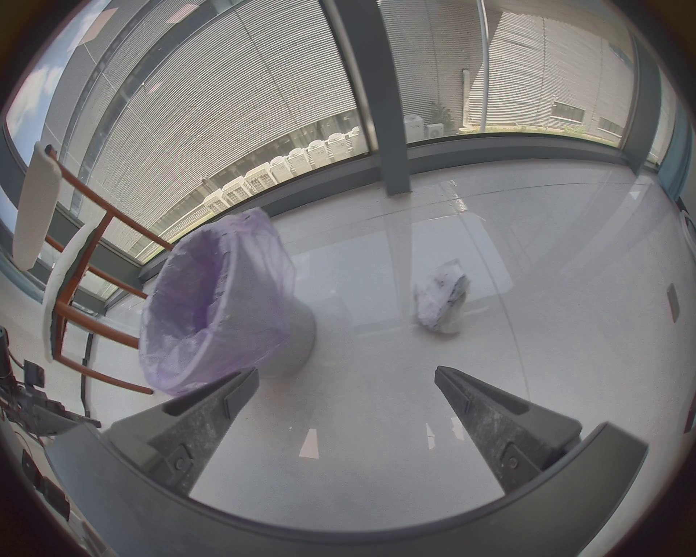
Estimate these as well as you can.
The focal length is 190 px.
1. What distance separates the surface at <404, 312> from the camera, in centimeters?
33.1 centimeters.
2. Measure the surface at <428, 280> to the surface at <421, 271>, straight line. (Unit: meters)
0.056 meters.
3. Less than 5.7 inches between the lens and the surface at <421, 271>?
No.
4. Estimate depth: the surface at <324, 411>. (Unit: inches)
11.5 inches.
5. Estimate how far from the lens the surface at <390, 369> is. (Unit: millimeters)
294 millimeters.
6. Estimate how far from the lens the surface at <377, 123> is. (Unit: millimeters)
291 millimeters.
